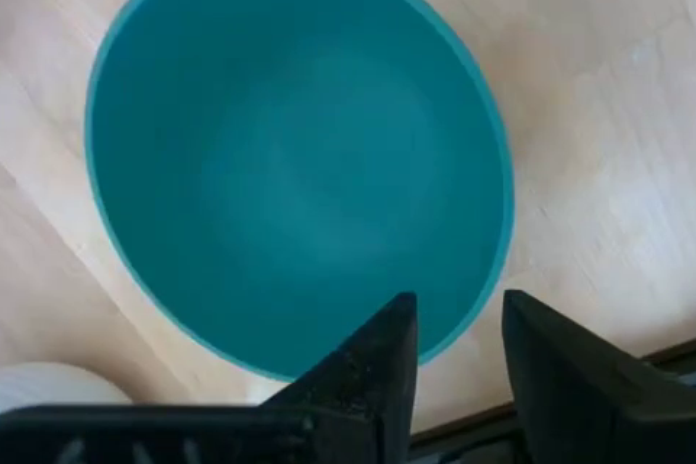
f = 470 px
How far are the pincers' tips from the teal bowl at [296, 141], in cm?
I'd put it at 13.5 cm.

